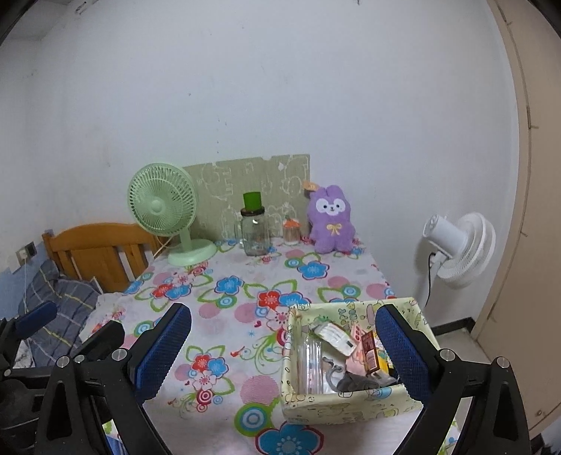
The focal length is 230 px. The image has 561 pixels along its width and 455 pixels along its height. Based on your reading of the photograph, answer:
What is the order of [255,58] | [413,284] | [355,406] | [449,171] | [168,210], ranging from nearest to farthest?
[355,406], [168,210], [255,58], [449,171], [413,284]

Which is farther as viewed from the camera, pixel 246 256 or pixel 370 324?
pixel 246 256

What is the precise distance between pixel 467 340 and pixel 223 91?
176.4 centimetres

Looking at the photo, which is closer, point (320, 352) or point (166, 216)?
point (320, 352)

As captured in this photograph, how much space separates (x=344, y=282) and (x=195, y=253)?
45.6 centimetres

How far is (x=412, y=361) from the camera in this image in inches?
2.68

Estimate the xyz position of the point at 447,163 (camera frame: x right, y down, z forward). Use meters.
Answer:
(0.636, -0.257, 0.687)

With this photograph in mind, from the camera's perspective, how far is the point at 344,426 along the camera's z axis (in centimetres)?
20.3

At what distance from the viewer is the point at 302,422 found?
20.3 centimetres

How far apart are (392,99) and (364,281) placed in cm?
61.1

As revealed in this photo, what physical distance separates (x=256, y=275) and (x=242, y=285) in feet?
0.174

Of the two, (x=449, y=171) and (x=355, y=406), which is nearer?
(x=355, y=406)

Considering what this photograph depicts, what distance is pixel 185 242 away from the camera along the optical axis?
694 millimetres

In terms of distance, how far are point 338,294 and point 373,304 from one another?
0.179 metres

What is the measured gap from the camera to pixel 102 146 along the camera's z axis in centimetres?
68.8

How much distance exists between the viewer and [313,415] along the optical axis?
188 mm

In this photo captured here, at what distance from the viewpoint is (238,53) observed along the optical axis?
589 mm

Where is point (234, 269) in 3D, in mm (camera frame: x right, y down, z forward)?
(-126, 116, 614)

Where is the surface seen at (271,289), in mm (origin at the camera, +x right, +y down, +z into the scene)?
(-20, 144, 519)

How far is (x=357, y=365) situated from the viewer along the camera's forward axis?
24.5 centimetres

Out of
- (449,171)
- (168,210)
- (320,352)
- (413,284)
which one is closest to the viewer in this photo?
(320,352)

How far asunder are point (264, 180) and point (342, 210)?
0.888 feet

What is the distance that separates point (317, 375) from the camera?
0.838ft
